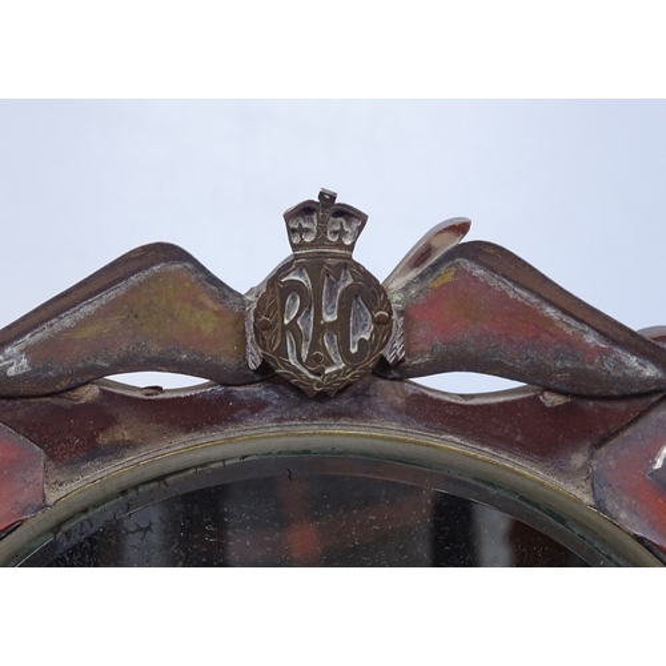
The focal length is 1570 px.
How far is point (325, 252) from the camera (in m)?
0.330
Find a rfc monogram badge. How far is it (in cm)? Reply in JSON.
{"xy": [321, 304], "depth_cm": 33.1}
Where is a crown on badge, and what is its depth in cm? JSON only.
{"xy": [324, 225], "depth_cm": 32.8}
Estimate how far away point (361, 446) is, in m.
0.340
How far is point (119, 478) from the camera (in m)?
0.333
